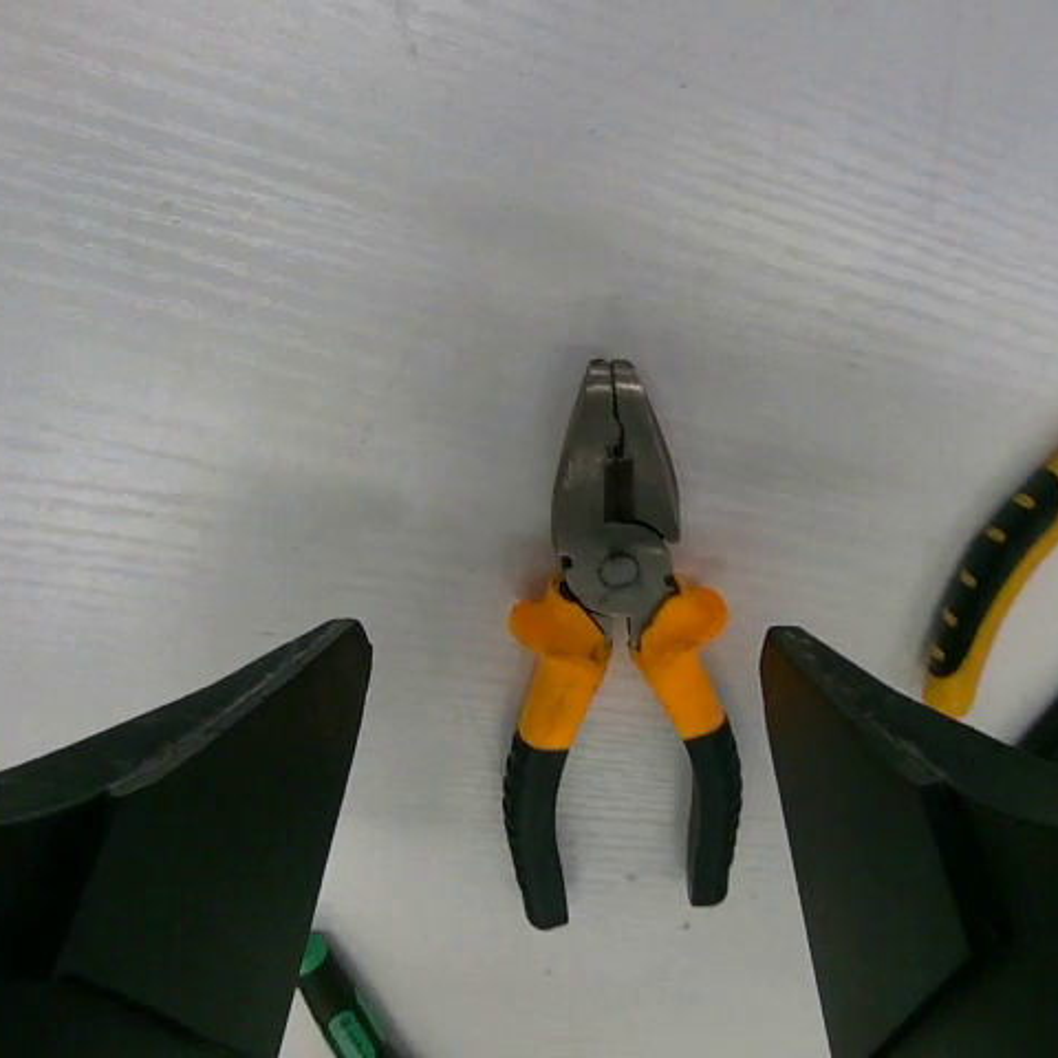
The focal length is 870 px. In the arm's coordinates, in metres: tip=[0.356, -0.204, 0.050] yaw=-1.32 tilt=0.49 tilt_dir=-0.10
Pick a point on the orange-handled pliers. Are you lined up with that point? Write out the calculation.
Orange-handled pliers: at (616, 483)
Where the gripper would land: (545, 578)
Offset right in the picture ≈ 0.013 m
Offset up in the picture ≈ 0.022 m
Picture right, in the arm's axes = (cos(yaw), sin(yaw)) = (cos(-1.32), sin(-1.32)) = (0.248, -0.969)
Picture up, in the arm's axes = (-sin(yaw), cos(yaw)) = (0.969, 0.248)
Move = offset right × picture right + offset up × picture up = 0.013 × (0.248, -0.969) + 0.022 × (0.969, 0.248) = (0.025, -0.007) m
Target = tip + move = (0.356, -0.204) + (0.025, -0.007) = (0.381, -0.211) m
Length of the move = √(0.025² + (-0.007)²) = 0.026 m
Lined up (within 0.02 m)? 0.026 ≥ 0.02, so no
